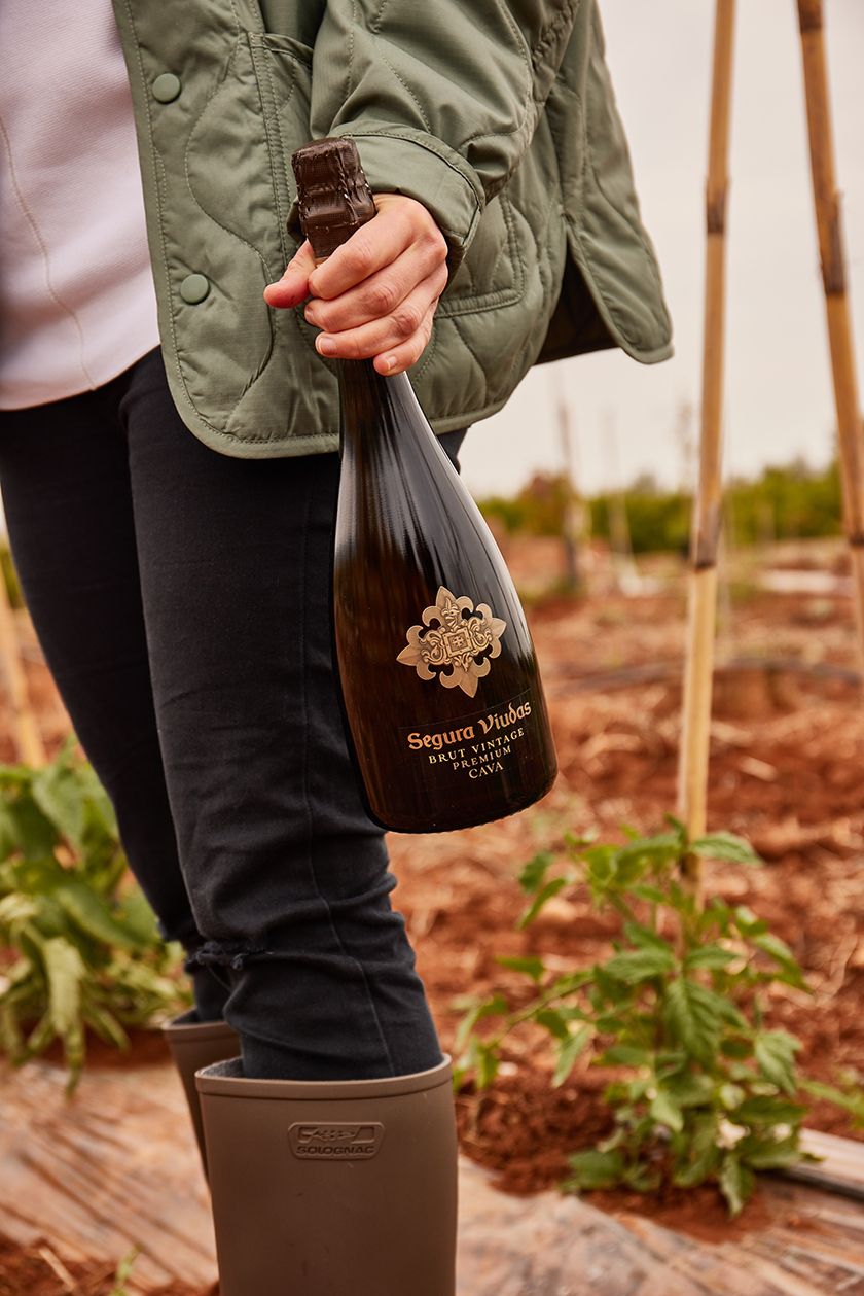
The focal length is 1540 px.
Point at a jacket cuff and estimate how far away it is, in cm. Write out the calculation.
Location: (420, 180)
Opposite edges: (339, 134), (479, 216)
Size in the image = √((479 - 339)² + (216 - 134)²) = 162 px
Physical size ≈ 7.2 cm
Depth = focal length · physical size / size in the image = 1540 · 7.2 / 162 = 68.4 cm
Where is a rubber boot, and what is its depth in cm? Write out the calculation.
Location: (195, 1056)
Opposite edges: (194, 1010), (205, 1177)
Size in the image = √((205 - 194)² + (1177 - 1010)²) = 167 px
Physical size ≈ 9.7 cm
Depth = focal length · physical size / size in the image = 1540 · 9.7 / 167 = 89.4 cm
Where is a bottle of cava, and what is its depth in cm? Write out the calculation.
Location: (419, 590)
Opposite edges: (320, 144), (470, 824)
Size in the image = √((470 - 320)² + (824 - 144)²) = 696 px
Physical size ≈ 31.5 cm
Depth = focal length · physical size / size in the image = 1540 · 31.5 / 696 = 69.7 cm
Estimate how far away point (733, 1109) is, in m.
0.998
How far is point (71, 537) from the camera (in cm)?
84.0
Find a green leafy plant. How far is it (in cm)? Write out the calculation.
Location: (659, 1021)
Opposite edges: (589, 842), (733, 1212)
Size in the image = √((733 - 589)² + (1212 - 842)²) = 397 px
Physical size ≈ 26.0 cm
Depth = focal length · physical size / size in the image = 1540 · 26.0 / 397 = 100.9 cm
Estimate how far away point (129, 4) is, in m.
0.716
